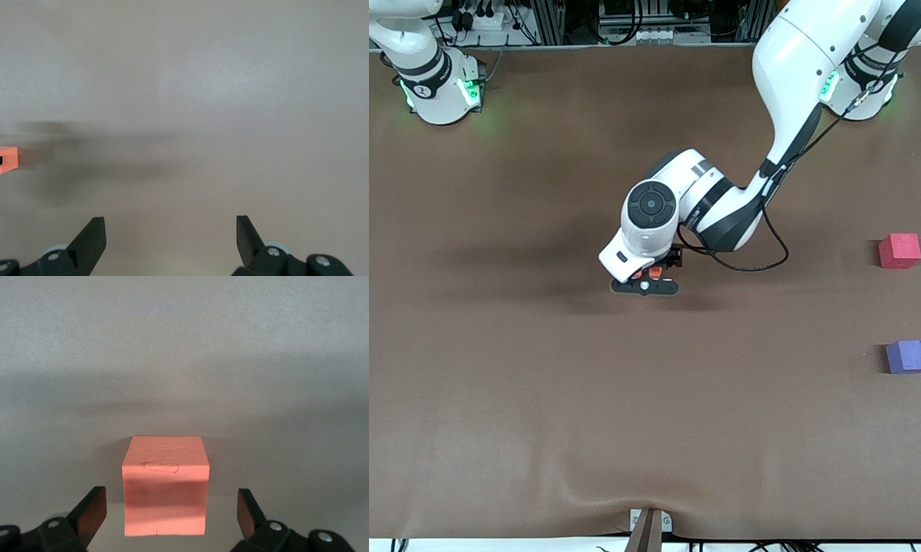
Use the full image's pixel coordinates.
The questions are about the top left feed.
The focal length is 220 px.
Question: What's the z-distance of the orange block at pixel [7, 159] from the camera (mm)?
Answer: 601 mm.

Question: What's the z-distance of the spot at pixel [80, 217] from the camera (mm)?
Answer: 665 mm.

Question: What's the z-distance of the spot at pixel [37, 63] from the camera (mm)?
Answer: 589 mm.

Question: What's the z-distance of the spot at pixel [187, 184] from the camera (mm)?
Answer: 636 mm.

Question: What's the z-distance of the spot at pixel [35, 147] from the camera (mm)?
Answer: 631 mm.

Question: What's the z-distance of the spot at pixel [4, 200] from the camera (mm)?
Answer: 662 mm.

